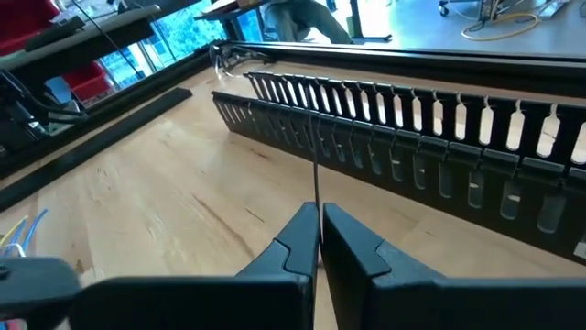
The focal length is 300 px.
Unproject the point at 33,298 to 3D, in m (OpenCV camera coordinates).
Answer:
(-0.092, 0.047, 0.105)

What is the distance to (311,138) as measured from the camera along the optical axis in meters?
0.217

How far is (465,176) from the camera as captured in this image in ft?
0.459

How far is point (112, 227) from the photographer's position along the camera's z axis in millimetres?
250

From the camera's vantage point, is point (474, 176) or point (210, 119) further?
point (210, 119)

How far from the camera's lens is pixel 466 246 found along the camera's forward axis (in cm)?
14.7

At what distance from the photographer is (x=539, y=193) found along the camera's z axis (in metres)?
0.119

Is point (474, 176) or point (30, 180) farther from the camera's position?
point (30, 180)

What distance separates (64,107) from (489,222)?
0.628m

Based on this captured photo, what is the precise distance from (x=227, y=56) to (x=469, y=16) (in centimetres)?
298.7

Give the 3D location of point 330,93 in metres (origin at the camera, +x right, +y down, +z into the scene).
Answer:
(0.030, -0.058, 0.245)

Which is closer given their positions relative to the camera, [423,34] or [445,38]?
[445,38]

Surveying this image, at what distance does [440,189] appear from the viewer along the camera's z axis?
0.513 ft

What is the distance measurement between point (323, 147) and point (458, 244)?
104 mm

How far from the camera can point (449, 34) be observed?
8.163ft

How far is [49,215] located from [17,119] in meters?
0.233

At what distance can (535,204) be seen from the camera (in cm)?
12.3
